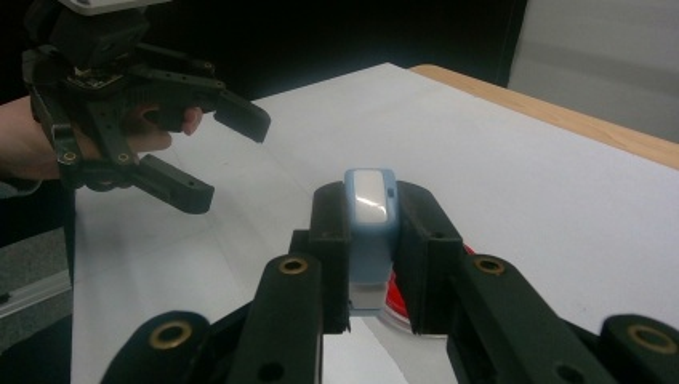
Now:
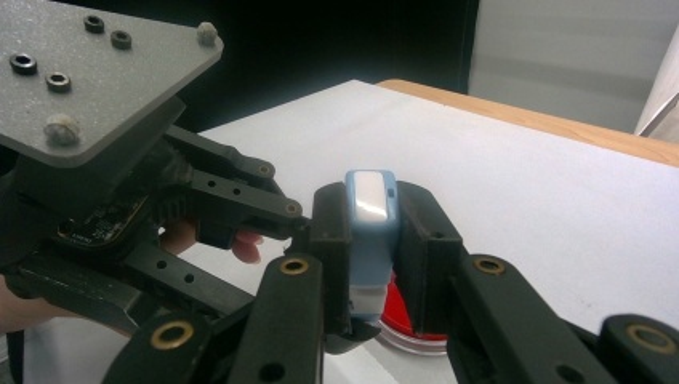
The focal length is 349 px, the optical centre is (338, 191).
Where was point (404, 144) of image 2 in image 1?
[428, 135]
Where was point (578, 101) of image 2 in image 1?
[630, 97]
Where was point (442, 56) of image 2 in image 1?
[485, 41]
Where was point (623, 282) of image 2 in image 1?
[624, 292]
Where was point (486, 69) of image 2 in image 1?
[531, 56]
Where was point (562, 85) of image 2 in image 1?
[614, 79]
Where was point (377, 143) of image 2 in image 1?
[401, 131]
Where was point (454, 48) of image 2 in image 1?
[498, 33]
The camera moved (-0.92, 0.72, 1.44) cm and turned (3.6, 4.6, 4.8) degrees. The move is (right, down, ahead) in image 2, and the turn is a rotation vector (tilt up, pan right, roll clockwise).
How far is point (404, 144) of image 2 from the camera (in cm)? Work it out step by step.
In image 1: (428, 135)
Lens distortion: small
Without the rotation = (428, 135) rotated by (-3.6, -4.6, -4.8) degrees = (394, 152)
Disparity in x = 394 − 404 = -10 px
Pixels from centre = 394 − 338 = 56 px
Depth = (focal length × move right − pixels from centre × move ahead) / disparity = (349 × (-0.92) − 56 × 1.44) / (-10) = (-321.08 − 80.64) / (-10) = -401.72 / (-10) = 40.2 cm
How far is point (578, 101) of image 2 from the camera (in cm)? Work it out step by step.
In image 1: (630, 97)
Lens distortion: small
Without the rotation = (630, 97) rotated by (-3.6, -4.6, -4.8) degrees = (574, 104)
Disparity in x = 574 − 578 = -4 px, too small to triangulate
Depth ≈ 142.5 cm
